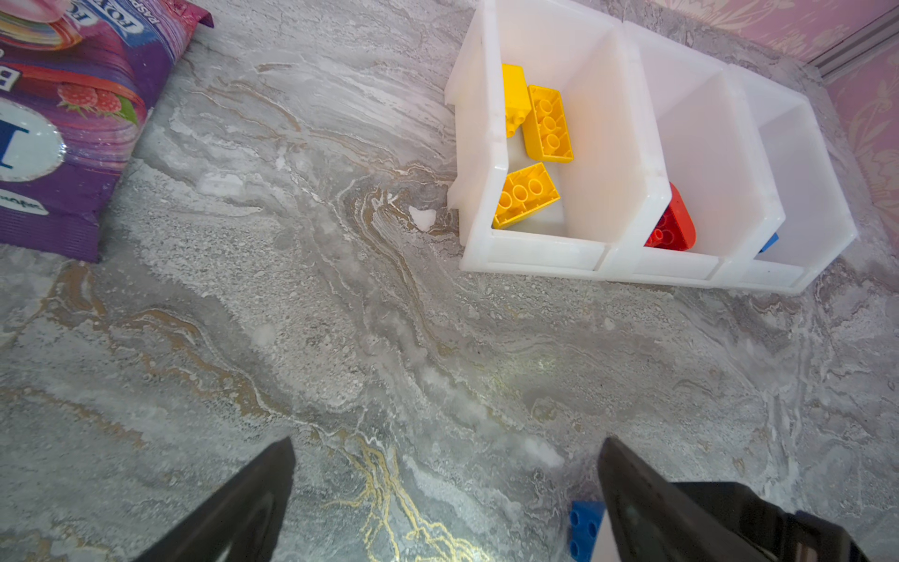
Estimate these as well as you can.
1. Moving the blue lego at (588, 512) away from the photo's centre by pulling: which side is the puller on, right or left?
right
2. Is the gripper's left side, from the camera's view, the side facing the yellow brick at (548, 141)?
no
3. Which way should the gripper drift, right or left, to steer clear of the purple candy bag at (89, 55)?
right
